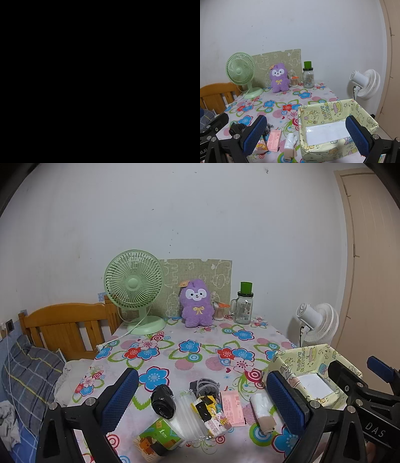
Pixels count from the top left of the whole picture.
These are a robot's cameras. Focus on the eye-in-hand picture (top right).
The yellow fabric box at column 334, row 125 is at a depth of 0.302 m.
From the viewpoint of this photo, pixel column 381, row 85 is 0.896 m away.
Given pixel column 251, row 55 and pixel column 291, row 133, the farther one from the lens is pixel column 251, row 55.
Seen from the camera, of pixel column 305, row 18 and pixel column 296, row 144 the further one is pixel column 305, row 18.
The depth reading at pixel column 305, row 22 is 0.667 m.
